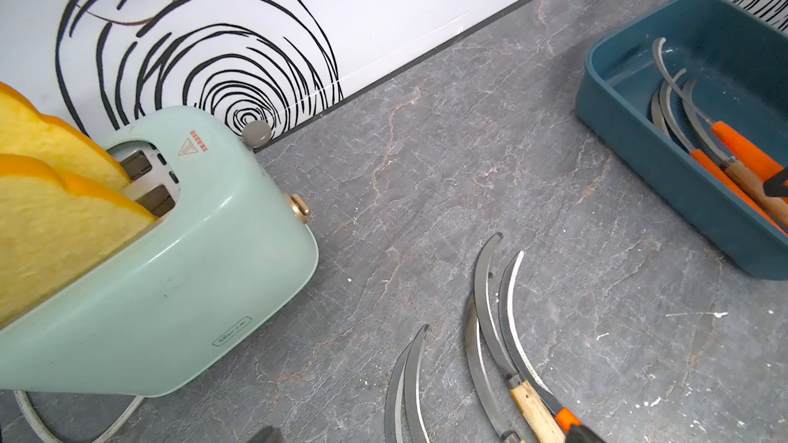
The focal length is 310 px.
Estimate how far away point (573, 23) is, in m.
0.52
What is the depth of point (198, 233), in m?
0.22
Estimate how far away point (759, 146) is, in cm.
41.0
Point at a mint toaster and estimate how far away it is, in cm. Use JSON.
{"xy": [178, 271], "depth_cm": 21.8}
